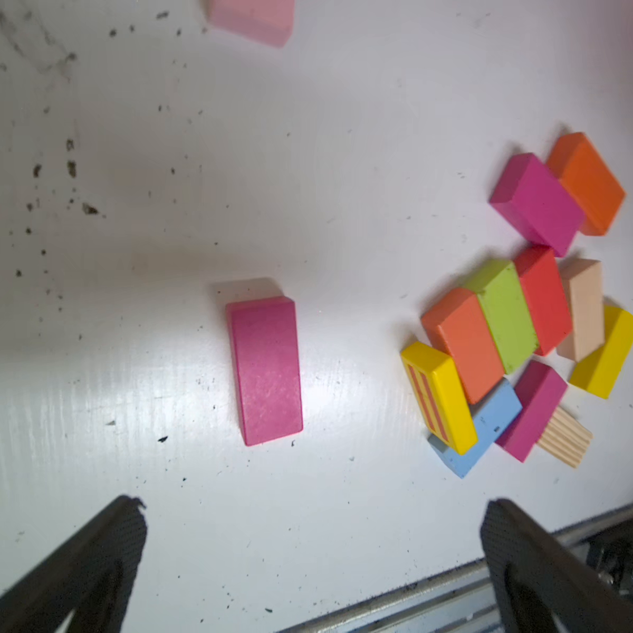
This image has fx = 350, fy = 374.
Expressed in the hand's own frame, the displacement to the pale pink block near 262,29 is 0.020 meters left, 0.118 meters up and 0.099 meters forward.
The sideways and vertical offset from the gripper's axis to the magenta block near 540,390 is 0.148 meters right and 0.057 meters down.
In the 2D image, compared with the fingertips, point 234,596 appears lower.
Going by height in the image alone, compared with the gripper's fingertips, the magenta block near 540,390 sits higher.
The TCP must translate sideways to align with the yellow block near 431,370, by 0.058 meters right.
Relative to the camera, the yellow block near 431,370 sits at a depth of 0.177 meters.
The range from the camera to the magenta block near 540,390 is 0.231 meters.
